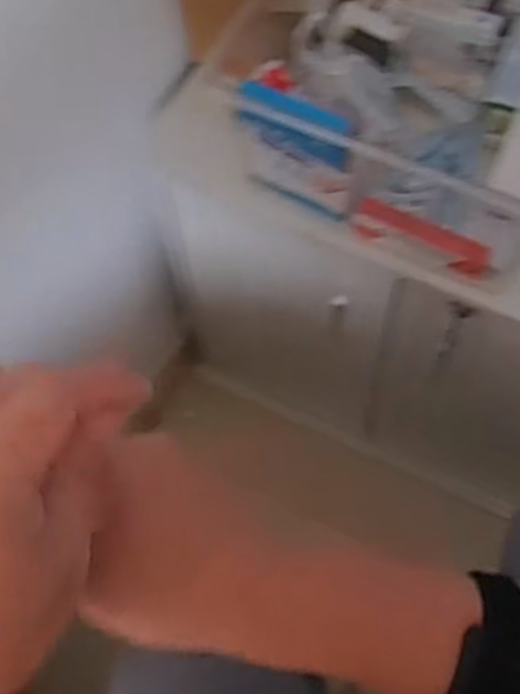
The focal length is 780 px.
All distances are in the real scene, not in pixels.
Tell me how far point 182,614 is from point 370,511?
3.276 feet

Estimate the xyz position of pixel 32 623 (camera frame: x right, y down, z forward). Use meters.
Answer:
(-0.076, 0.092, 0.279)

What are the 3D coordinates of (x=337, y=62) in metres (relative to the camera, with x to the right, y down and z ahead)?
(0.066, -0.243, 0.645)

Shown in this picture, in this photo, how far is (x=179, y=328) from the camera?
109.8cm

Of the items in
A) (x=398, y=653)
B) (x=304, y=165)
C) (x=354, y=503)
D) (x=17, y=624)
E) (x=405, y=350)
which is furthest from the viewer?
(x=354, y=503)

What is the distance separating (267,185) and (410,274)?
152mm

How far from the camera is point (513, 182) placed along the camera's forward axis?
1.990 feet

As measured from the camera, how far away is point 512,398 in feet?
2.427

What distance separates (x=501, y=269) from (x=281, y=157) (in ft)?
0.705

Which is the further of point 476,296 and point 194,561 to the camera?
point 476,296

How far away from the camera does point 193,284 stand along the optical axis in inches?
37.64

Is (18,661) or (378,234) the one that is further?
(378,234)

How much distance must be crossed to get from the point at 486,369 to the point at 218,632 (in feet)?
1.523

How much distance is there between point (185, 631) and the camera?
334 mm

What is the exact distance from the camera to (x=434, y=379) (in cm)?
84.9

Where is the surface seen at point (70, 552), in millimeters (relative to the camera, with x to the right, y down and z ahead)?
(-67, 73, 293)

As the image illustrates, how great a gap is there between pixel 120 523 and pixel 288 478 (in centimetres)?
92.2

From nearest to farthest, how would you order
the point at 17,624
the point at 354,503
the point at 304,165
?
the point at 17,624 → the point at 304,165 → the point at 354,503

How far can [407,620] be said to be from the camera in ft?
1.107

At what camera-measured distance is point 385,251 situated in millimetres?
690

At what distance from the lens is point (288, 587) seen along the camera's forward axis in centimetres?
34.0

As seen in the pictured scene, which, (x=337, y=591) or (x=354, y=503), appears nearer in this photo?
(x=337, y=591)

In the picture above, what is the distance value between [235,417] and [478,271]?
63.9 cm
